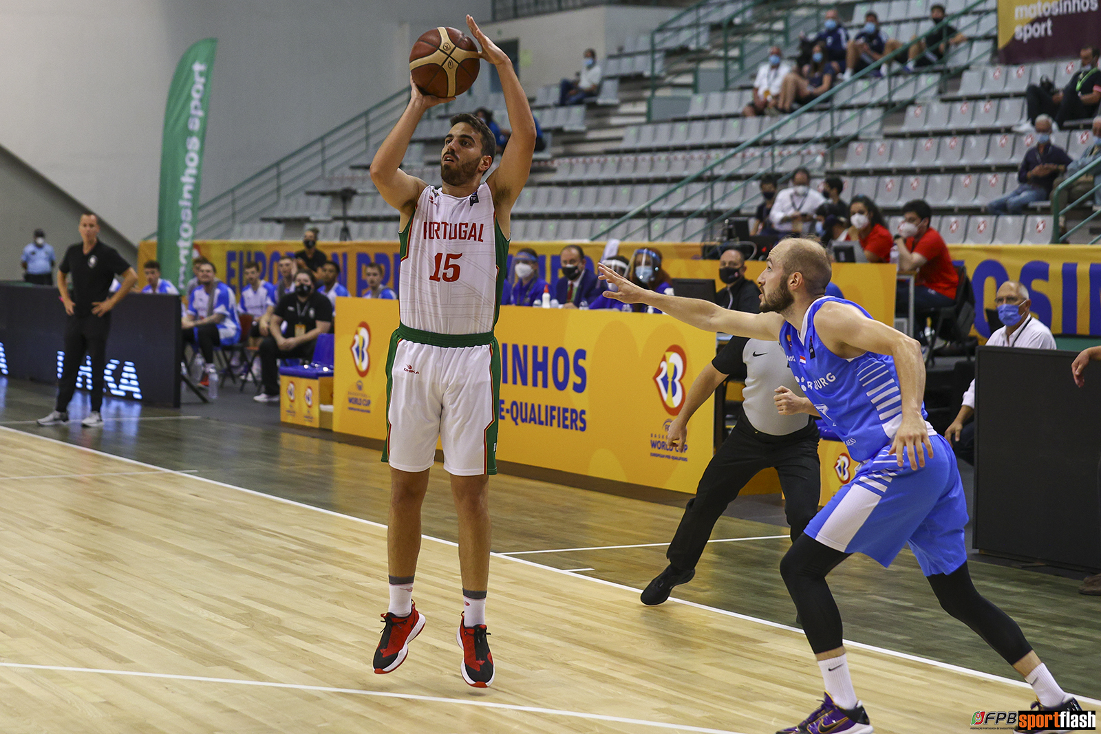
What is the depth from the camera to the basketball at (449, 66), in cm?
479.3
